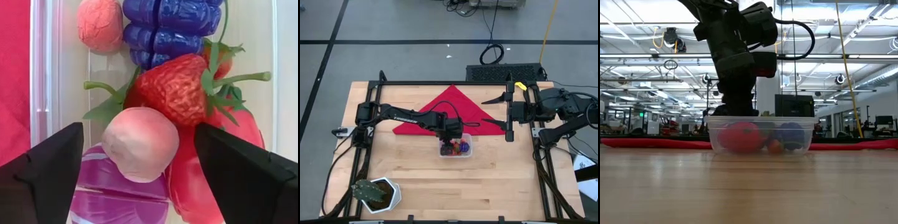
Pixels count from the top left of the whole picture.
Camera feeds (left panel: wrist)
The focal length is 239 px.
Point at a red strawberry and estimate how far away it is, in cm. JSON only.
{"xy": [177, 91], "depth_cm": 9.8}
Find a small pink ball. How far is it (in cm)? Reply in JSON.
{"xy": [100, 24], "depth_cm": 12.0}
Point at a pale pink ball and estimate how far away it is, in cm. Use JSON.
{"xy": [140, 145], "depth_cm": 8.9}
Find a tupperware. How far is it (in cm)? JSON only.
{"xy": [45, 69], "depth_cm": 14.1}
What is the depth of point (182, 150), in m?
0.10
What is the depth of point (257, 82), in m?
0.16
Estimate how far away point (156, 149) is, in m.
0.09
